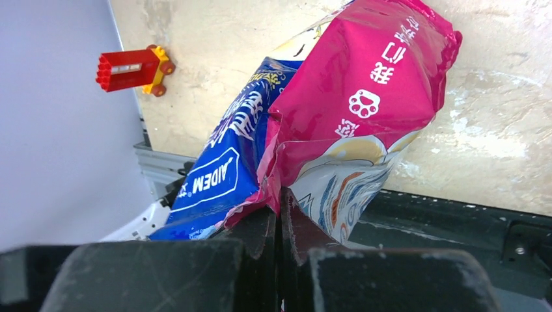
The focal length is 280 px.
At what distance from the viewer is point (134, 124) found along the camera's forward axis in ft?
2.42

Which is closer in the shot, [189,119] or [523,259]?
[523,259]

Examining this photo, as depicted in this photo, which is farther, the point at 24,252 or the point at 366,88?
the point at 366,88

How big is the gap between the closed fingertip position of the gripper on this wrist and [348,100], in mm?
73

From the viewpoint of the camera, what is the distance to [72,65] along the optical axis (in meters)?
0.60

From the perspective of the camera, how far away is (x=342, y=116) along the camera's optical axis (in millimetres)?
159

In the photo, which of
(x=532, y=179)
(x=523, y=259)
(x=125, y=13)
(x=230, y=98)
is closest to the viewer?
(x=532, y=179)

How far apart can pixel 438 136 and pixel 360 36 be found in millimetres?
269

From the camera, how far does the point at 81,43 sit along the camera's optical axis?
0.61 m

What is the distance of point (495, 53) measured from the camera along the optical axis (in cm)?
30.9

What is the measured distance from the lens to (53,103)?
1.904 ft

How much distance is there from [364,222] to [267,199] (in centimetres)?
39.7

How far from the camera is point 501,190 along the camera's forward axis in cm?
35.7

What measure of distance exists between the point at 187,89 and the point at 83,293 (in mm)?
594

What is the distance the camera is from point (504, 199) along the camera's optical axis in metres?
0.36

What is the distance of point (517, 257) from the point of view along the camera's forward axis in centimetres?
36.1

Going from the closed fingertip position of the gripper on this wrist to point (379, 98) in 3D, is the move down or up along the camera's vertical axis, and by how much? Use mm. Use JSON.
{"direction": "up", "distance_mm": 61}

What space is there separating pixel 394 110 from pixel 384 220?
33.3cm

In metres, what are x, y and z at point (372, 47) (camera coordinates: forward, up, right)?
(0.161, 0.064, 0.052)

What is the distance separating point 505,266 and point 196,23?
611 mm

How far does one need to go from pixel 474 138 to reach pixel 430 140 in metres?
0.05

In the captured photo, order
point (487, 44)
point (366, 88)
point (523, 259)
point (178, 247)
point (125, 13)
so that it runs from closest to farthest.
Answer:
1. point (178, 247)
2. point (366, 88)
3. point (487, 44)
4. point (523, 259)
5. point (125, 13)

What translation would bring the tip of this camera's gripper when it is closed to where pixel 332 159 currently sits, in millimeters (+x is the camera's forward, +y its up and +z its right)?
(8, 26, 30)

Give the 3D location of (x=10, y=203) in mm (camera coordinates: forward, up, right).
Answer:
(541, -85, -524)

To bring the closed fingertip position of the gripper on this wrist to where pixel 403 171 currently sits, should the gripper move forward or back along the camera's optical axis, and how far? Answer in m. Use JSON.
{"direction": "forward", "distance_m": 0.264}

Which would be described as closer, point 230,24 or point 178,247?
point 178,247

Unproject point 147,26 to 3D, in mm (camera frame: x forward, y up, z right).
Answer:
(568, 270, -272)
